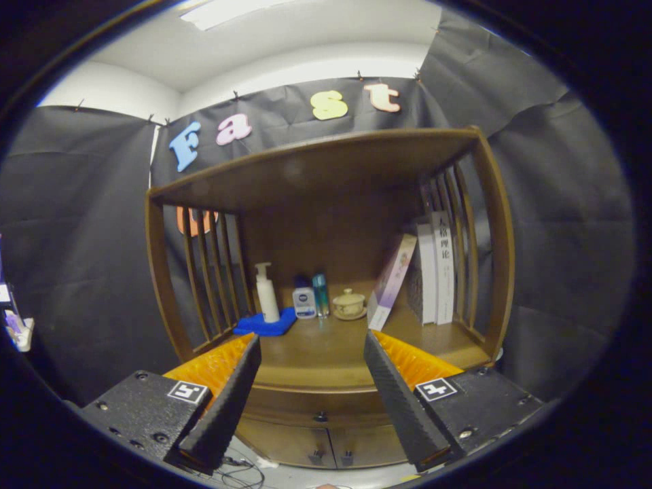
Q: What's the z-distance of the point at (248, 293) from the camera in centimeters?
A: 61.2 centimetres
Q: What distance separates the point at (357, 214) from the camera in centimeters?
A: 58.9 centimetres
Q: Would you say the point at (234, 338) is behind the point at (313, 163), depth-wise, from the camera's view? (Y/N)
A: Y
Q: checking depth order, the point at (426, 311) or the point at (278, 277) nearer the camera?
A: the point at (426, 311)
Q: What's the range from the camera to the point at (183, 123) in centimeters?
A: 91.3 centimetres
